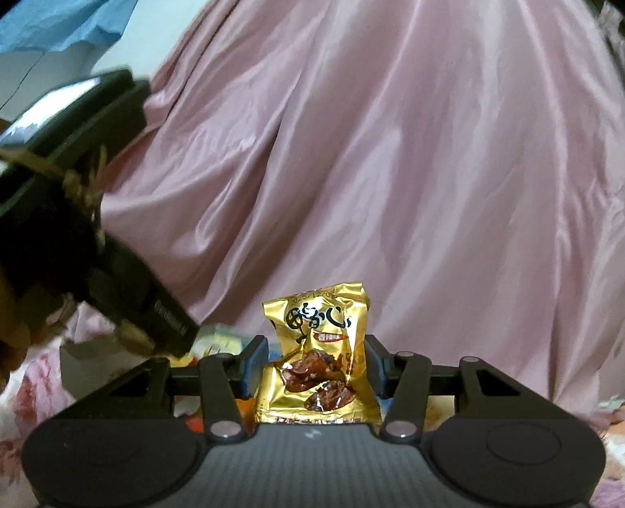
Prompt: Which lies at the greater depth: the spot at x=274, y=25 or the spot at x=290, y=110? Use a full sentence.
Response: Comparing how far the spot at x=274, y=25 and the spot at x=290, y=110 are from the camera, the farther is the spot at x=274, y=25.

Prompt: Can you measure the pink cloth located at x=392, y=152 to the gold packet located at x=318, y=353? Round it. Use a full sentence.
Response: Taking depth into account, the pink cloth located at x=392, y=152 and the gold packet located at x=318, y=353 are 0.43 meters apart.

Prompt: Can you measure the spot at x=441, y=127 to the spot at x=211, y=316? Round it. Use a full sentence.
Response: A straight line from the spot at x=441, y=127 to the spot at x=211, y=316 would be 0.46 meters long.

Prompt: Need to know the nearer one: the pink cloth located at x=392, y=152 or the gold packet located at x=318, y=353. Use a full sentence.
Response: When the pink cloth located at x=392, y=152 and the gold packet located at x=318, y=353 are compared by distance to the camera, the closer is the gold packet.

